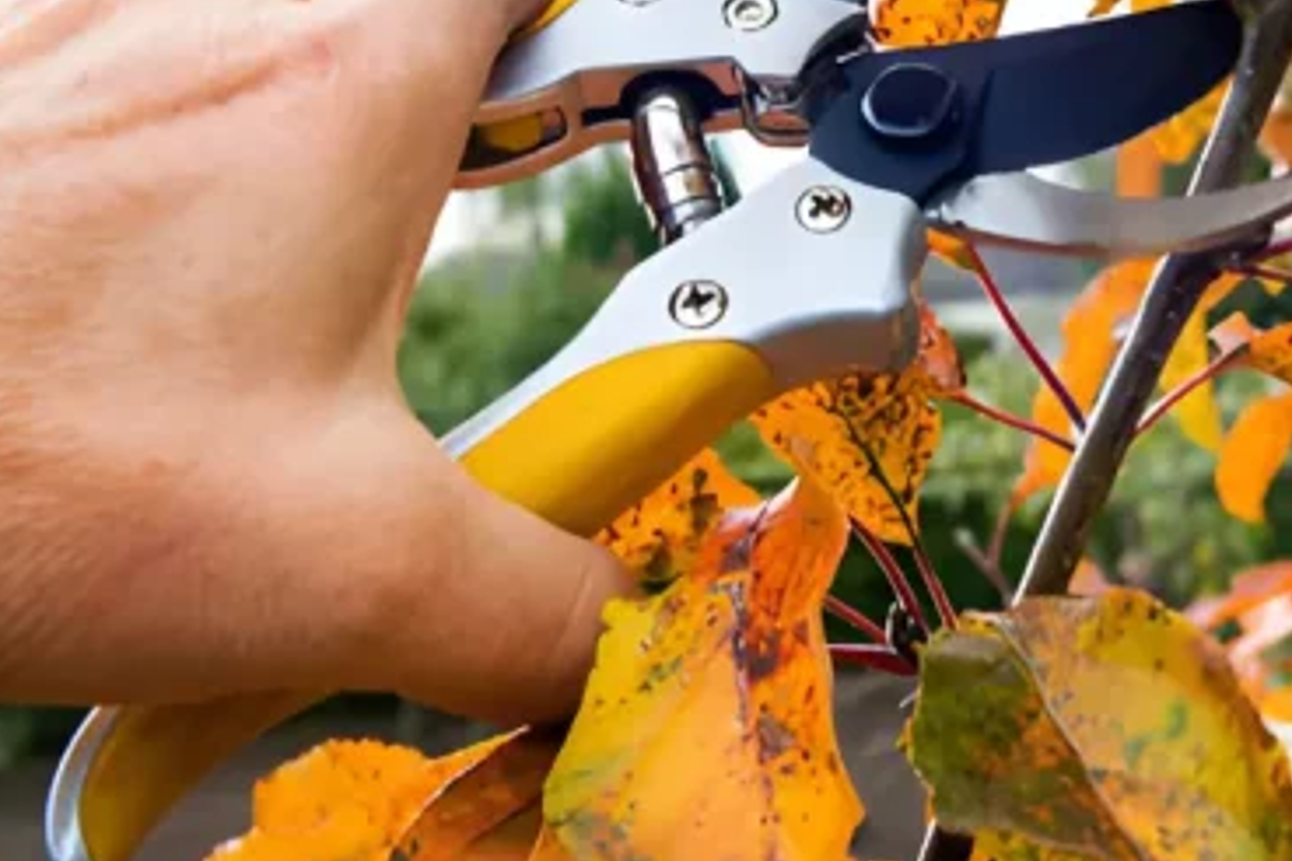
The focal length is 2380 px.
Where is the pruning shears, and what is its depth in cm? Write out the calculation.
Position in the image: (740, 257)
Endpoints: (47, 803), (1223, 5)
Span in pixels = sqrt((1223 - 47)^2 + (803 - 5)^2) = 1421 px
Real span: about 21.9 cm
Depth = focal length * real span / span in pixels = 2380 * 21.9 / 1421 = 36.7 cm
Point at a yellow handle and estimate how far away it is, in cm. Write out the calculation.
Position in the image: (516, 467)
Endpoints: (47, 845), (747, 348)
Span in pixels = sqrt((747 - 47)^2 + (845 - 348)^2) = 858 px
Real span: about 12.3 cm
Depth = focal length * real span / span in pixels = 2380 * 12.3 / 858 = 34.1 cm
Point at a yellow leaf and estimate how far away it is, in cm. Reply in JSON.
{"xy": [723, 778], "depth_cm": 29.5}
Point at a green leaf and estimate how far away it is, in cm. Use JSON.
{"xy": [1146, 803], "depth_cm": 28.8}
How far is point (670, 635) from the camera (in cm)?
31.3
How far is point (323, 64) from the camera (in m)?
0.345
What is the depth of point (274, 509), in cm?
30.4
